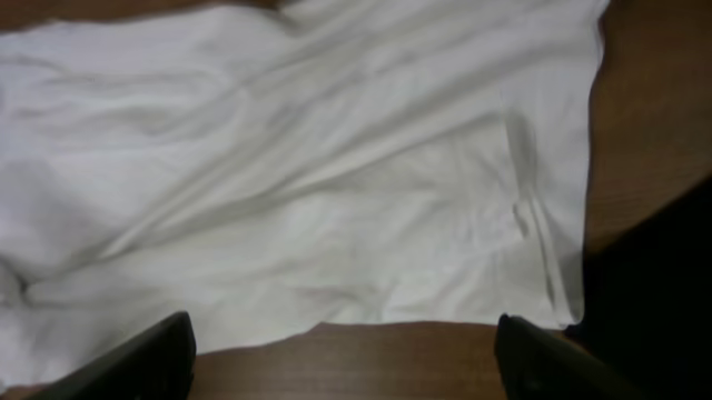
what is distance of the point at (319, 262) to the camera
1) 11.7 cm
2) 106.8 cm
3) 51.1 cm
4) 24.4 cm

4

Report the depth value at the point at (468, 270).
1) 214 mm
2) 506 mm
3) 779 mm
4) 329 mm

1

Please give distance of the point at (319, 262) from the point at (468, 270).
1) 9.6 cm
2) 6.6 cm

1

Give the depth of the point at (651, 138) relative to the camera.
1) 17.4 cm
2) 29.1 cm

1

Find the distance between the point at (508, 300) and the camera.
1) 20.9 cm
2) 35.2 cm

1

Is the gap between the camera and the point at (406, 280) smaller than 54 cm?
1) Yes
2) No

1

